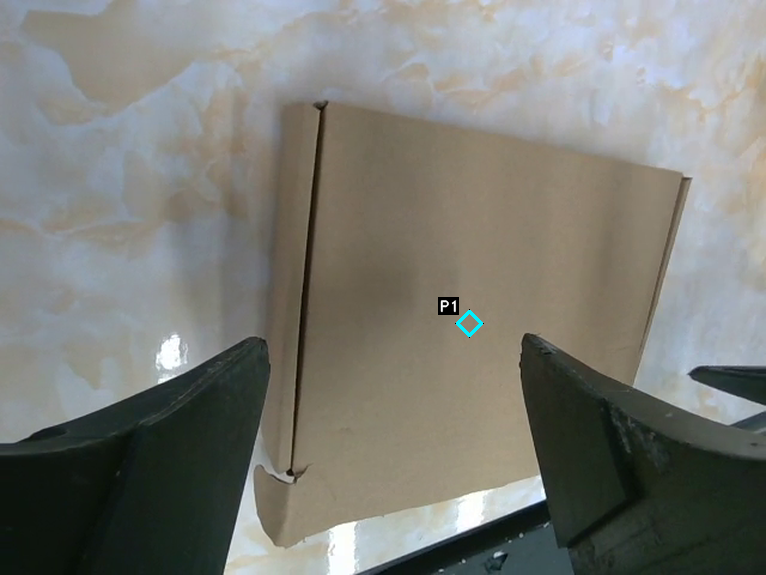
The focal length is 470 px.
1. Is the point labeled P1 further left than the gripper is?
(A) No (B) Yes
(A)
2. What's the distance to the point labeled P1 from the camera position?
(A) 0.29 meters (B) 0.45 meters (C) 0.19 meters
(C)
